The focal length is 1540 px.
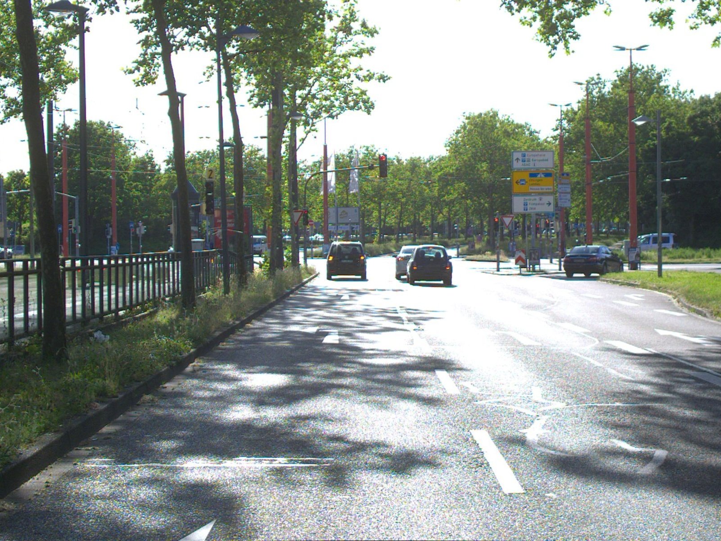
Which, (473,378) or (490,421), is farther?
(473,378)

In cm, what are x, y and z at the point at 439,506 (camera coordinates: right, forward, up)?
(46, 903, -137)

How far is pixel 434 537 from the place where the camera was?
8.18m

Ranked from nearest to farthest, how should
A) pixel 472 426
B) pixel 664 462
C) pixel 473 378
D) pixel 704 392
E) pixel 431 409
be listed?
pixel 664 462
pixel 472 426
pixel 431 409
pixel 704 392
pixel 473 378

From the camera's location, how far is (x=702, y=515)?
878 centimetres

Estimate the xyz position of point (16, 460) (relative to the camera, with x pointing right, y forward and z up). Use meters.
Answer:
(-2.11, 9.50, -1.16)

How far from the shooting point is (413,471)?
34.1 feet

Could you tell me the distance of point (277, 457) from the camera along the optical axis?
11123 mm

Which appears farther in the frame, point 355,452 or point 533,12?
point 533,12

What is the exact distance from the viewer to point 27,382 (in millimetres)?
14073

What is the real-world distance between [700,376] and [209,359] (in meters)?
5.99

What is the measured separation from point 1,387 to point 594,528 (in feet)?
22.4

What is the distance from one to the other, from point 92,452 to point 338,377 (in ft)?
21.5

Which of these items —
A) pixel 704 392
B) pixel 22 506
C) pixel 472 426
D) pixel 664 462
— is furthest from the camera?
pixel 704 392

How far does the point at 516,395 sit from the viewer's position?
1567cm

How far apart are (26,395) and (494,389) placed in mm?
5215

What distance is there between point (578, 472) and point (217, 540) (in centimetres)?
325

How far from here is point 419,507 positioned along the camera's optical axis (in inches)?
358

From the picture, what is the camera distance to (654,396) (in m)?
15.6

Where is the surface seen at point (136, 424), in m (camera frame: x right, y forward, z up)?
(-1.88, 12.99, -1.29)

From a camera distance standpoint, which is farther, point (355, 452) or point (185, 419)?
point (185, 419)

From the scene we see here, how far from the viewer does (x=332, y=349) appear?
2218 centimetres

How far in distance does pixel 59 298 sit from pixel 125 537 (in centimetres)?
1043
